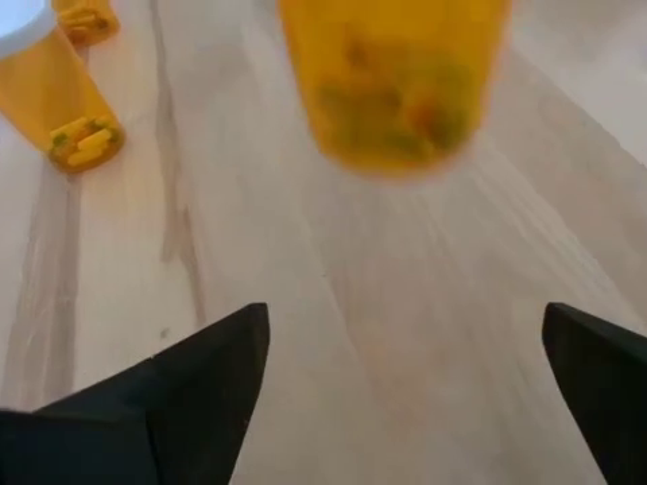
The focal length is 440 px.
Prompt: Estimate the distance that separates the surface at (546, 387) and the surface at (293, 113). Use millimeters. Don't use digits.
Response: one hundred sixty-nine millimetres

Prompt: How far does the surface at (370, 186) lie from the point of view of this shot (millimeters)? Don't use digits.
Response: one hundred eighty-eight millimetres

Prompt: How far does the camera sit from the surface at (646, 221) (millimeters)? Don't use digits.
Response: one hundred fifty-six millimetres

Prompt: Is the surface at (293, 113) in excess of 440 millimetres from the lens?
Response: no

Prompt: The surface at (546, 387) or the surface at (24, 266): which one is nearer the camera?
Response: the surface at (546, 387)

Prompt: Looking at this photo, what's the depth of the surface at (607, 59) (millimeters)? Don't use digits.
Response: two hundred fifteen millimetres

Prompt: What's the range from the camera to the surface at (620, 57) (millimeters)? Don't use digits.
Response: two hundred fourteen millimetres

